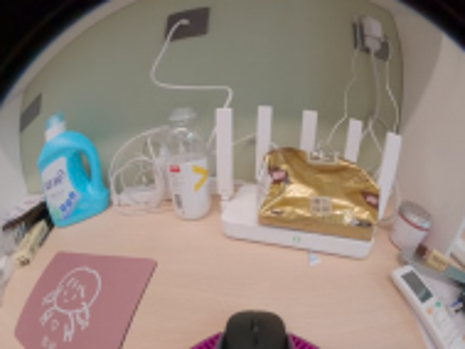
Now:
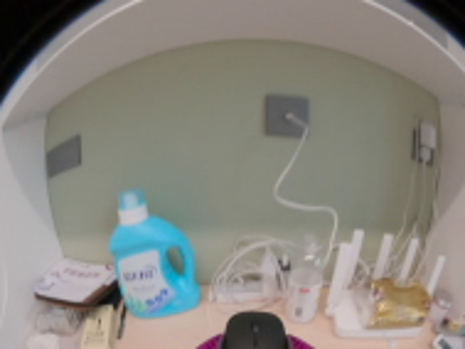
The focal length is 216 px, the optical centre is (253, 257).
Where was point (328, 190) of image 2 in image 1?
[234, 75]
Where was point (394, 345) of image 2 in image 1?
[319, 262]
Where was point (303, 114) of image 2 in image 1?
[203, 19]
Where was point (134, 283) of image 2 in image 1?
[51, 191]
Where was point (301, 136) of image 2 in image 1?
[200, 34]
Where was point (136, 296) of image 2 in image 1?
[54, 203]
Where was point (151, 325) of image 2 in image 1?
[64, 231]
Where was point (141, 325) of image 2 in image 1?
[60, 233]
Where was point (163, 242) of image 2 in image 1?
[70, 147]
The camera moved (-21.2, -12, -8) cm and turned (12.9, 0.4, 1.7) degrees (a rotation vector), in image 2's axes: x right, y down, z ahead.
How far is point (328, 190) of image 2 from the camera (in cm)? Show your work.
In image 1: (234, 75)
Lens distortion: too large to triangulate
Depth ≈ 44.1 cm
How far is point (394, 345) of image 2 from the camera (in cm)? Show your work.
In image 1: (319, 262)
Lens distortion: too large to triangulate
Depth ≈ 35.6 cm
